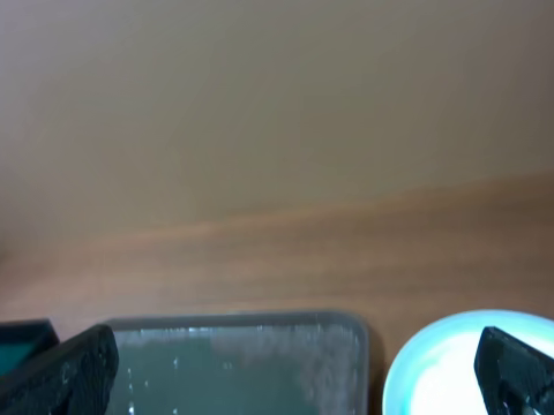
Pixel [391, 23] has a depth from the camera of 0.487 meters.
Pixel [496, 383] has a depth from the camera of 0.083 meters.
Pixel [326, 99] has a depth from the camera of 0.561 meters.
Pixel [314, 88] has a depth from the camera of 0.555 meters.
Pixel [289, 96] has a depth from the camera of 0.570 meters.
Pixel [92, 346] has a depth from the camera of 0.087 meters.
